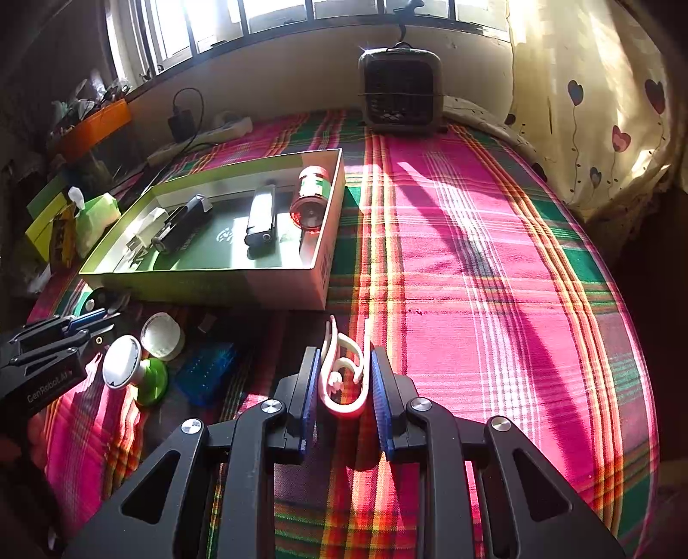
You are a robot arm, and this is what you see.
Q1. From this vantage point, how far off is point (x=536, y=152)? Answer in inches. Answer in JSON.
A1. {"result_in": 12.6}

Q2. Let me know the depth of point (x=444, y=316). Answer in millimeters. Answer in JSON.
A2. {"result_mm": 138}

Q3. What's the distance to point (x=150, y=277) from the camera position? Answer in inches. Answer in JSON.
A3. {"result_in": 5.6}

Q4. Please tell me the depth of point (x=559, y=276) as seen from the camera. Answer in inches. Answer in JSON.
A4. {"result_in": 5.7}

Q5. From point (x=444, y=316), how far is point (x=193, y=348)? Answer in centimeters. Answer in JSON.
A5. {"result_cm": 14.9}

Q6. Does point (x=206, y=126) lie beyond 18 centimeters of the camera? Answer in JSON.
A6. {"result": true}

